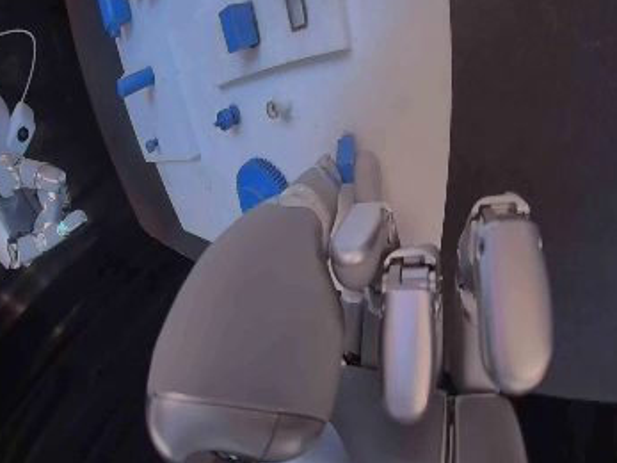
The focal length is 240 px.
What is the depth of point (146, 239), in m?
1.071
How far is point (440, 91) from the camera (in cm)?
10.8
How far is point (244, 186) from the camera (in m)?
0.204
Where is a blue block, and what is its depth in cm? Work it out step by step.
Position in the image: (239, 25)
Endpoints: (234, 3), (245, 47)
Size in the image = sqrt((245 - 234)**2 + (47 - 3)**2) = 45 px
Physical size ~ 2.3 cm
Depth = focal length * physical size / size in the image = 240 * 2.3 / 45 = 12.3 cm
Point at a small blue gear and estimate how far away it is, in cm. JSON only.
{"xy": [260, 178], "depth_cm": 19.0}
